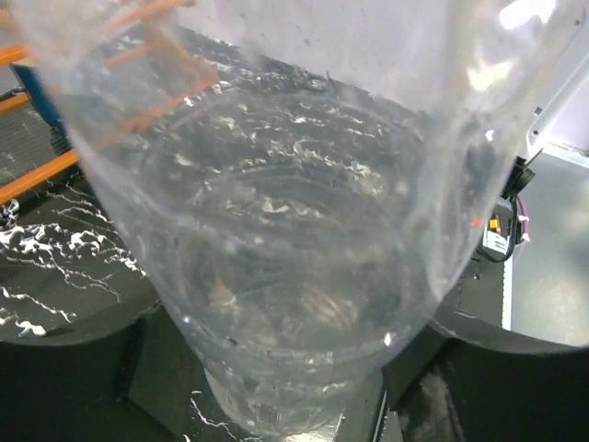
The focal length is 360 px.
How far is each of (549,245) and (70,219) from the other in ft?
2.350

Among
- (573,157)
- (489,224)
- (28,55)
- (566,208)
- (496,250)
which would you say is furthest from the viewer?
(573,157)

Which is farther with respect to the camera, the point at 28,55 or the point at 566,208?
the point at 566,208

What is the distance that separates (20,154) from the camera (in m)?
0.535

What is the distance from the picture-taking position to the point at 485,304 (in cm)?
48.1

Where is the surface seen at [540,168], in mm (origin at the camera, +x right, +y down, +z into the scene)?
(478, -110, 693)

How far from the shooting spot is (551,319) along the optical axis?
19.01 inches

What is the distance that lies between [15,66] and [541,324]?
0.771 metres

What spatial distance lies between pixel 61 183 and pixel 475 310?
0.604m

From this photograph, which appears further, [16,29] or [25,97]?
[25,97]

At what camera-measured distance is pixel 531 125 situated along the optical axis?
41.5 cm

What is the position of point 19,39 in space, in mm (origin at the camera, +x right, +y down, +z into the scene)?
(-350, -235, 451)

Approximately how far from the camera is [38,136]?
1.845 feet

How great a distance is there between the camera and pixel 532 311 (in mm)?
486

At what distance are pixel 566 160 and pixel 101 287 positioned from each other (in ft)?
2.822

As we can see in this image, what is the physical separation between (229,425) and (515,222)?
0.524 m

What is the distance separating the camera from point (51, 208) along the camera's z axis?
1.592 feet

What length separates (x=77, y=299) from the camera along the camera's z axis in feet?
1.354

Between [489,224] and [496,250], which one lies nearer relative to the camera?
[496,250]

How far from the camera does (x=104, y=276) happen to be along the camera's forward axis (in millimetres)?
435

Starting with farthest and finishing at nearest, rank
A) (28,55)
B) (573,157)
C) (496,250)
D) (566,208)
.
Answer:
(573,157) → (566,208) → (496,250) → (28,55)

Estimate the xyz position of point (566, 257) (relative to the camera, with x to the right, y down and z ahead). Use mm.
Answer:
(424, 52, 556)

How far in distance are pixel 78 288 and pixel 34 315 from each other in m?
0.050
